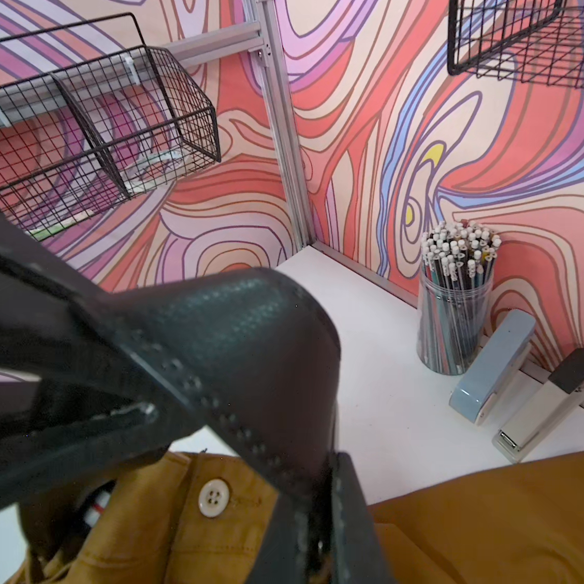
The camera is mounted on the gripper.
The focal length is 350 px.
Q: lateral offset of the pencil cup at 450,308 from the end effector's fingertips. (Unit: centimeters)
right: 14.4
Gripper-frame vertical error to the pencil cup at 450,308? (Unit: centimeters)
down: 13.2
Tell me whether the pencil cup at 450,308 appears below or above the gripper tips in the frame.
above
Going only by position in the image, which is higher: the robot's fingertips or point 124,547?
the robot's fingertips
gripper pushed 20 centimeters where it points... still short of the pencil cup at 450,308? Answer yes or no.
yes
